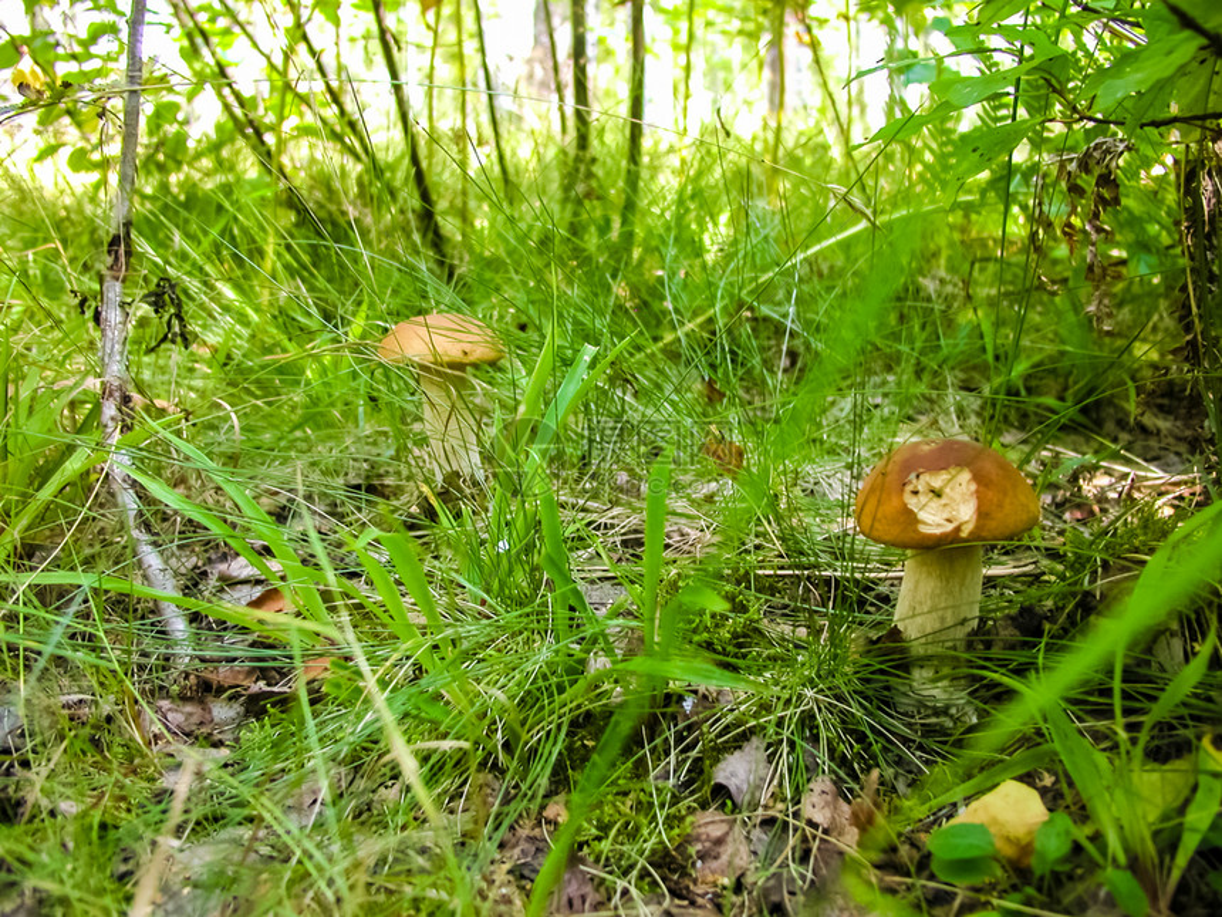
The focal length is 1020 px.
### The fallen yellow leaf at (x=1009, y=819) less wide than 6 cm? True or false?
true

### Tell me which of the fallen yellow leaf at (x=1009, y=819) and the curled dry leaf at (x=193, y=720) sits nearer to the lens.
the fallen yellow leaf

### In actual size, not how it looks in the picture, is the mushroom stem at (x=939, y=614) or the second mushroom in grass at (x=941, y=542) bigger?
the second mushroom in grass

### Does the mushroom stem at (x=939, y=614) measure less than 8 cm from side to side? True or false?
true

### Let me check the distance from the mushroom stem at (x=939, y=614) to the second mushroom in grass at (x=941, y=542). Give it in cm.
~6.4 cm

